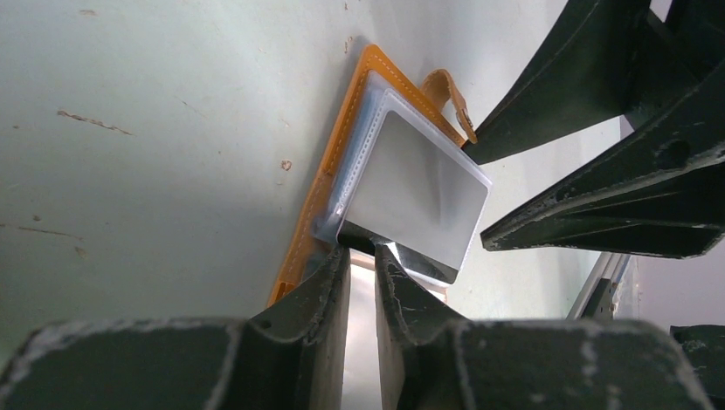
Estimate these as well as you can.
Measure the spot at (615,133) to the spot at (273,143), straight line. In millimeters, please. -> 503 millimeters
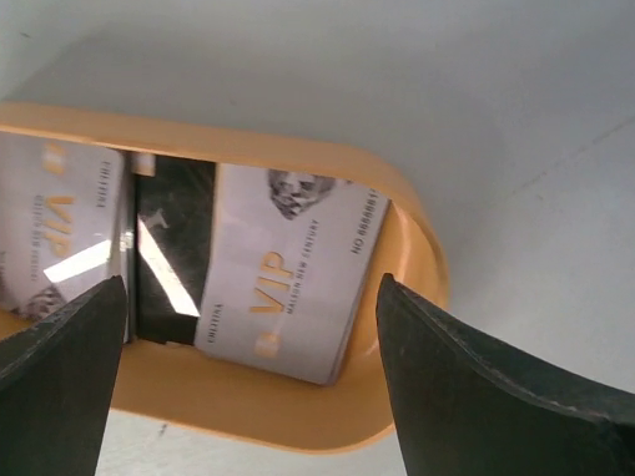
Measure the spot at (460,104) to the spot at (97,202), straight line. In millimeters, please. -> 129 millimeters
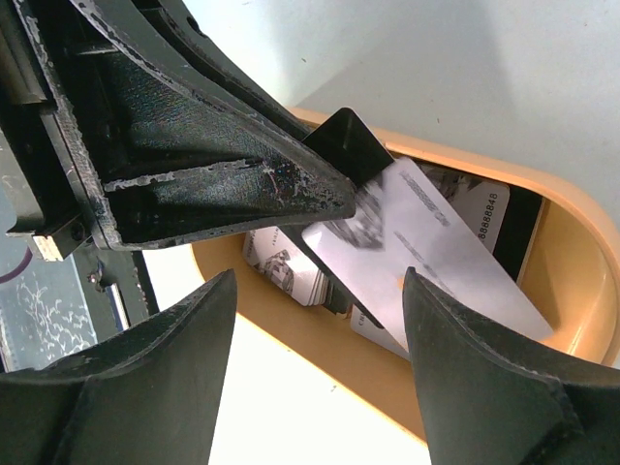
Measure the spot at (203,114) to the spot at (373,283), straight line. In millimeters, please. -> 87 millimeters
